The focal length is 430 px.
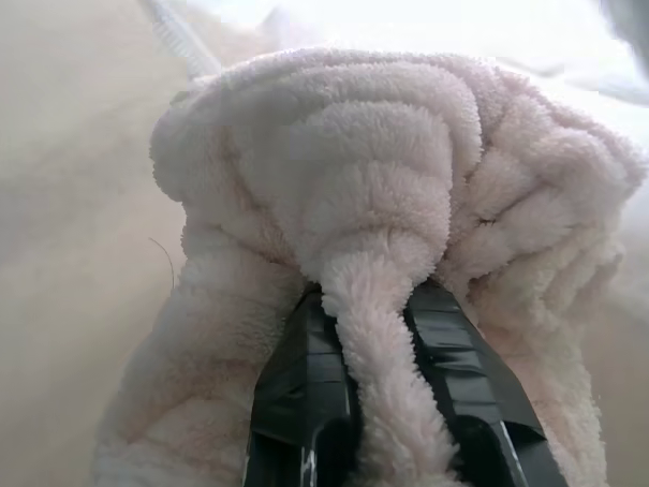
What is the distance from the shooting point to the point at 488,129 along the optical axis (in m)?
0.086

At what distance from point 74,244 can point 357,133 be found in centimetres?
19.8

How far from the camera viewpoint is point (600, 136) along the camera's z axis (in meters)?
0.081

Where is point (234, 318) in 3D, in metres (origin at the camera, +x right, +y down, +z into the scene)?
(-0.018, 0.015, 0.085)

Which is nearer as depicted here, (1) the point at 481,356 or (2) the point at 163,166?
(1) the point at 481,356

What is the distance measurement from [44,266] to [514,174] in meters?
0.219

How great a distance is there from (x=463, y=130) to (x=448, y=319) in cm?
3.4

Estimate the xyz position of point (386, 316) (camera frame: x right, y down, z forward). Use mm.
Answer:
(9, 11, 62)

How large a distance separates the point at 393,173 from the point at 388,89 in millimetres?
15

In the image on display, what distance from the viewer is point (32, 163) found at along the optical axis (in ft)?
0.780

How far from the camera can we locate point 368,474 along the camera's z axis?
0.182 ft

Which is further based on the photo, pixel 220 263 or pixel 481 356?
pixel 220 263

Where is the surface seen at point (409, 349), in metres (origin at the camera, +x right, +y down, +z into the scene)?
(0.012, 0.015, 0.061)

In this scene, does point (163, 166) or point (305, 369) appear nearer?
point (305, 369)

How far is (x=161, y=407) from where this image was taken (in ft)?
0.258

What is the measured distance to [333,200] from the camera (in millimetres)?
73

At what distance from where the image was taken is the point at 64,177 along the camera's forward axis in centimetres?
23.4

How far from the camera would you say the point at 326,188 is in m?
0.074

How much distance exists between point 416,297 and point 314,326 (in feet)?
0.058

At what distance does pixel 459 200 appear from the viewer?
3.37 inches

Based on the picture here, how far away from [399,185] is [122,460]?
0.070 meters
